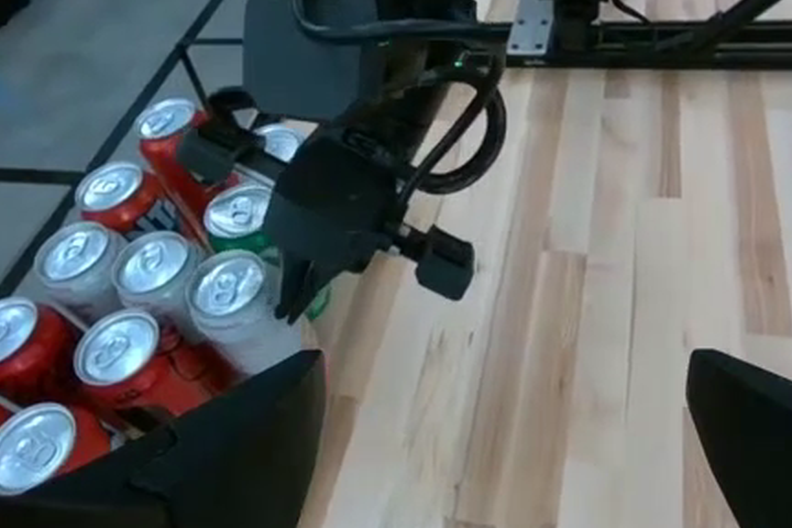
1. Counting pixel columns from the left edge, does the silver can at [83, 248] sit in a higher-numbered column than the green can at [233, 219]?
No.
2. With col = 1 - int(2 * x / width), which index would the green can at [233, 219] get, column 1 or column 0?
Column 1.
